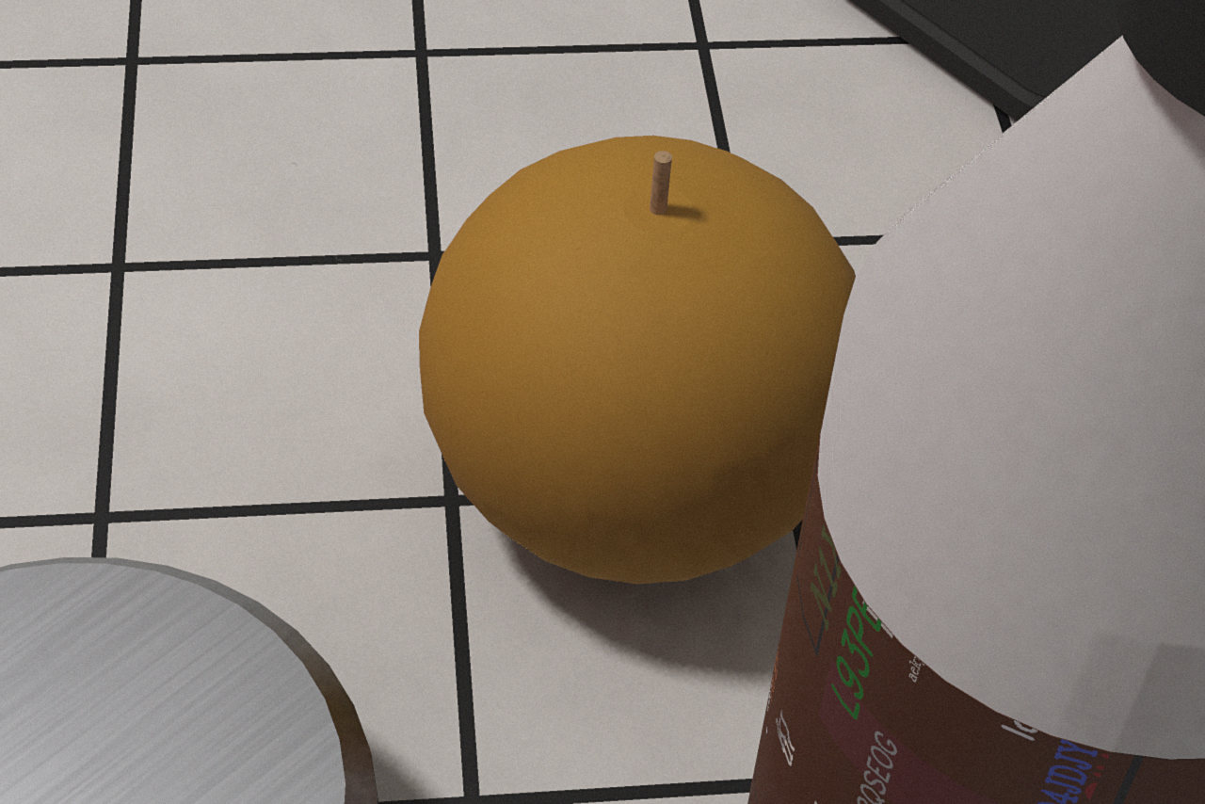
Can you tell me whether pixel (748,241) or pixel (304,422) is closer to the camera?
Pixel (748,241) sits closer.
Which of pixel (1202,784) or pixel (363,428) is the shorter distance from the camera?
Pixel (1202,784), by the look of it.
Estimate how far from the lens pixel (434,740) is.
About 32.3 centimetres from the camera.
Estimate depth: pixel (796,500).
Estimated at 31.6 centimetres.
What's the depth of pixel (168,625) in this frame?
I'd say 29.2 centimetres.
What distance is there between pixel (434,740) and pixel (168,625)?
Around 5.0 centimetres, point to point.
